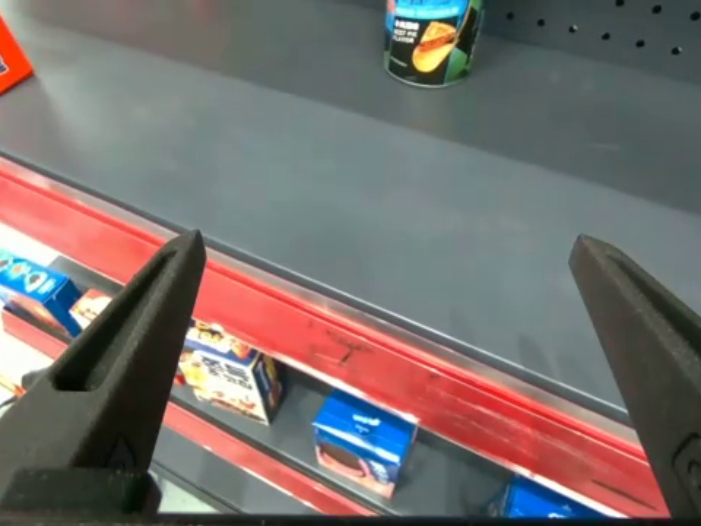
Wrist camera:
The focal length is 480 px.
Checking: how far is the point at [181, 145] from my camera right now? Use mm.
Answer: Estimated at 317 mm.
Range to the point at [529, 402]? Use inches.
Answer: 9.0 in or so.
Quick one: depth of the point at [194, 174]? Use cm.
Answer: Roughly 30.0 cm.
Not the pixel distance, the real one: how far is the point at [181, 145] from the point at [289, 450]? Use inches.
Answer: Close to 15.5 in.
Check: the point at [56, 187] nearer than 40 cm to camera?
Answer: Yes
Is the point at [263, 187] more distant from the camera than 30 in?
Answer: No
